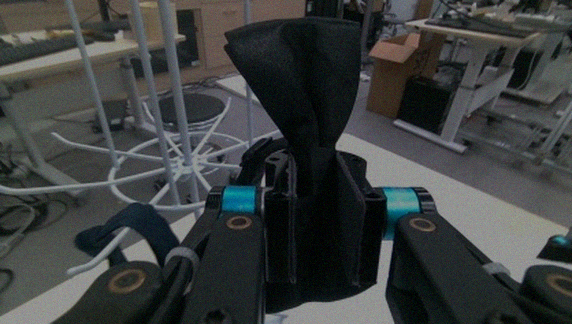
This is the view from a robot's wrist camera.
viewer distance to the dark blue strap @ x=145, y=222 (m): 0.16
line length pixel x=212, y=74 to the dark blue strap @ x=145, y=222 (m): 2.83
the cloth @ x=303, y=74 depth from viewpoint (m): 0.08
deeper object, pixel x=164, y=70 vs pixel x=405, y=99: pixel x=164, y=70
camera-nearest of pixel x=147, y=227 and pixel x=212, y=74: pixel x=147, y=227
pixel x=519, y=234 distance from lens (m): 0.46
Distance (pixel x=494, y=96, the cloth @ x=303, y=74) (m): 2.72
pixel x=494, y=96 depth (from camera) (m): 2.25
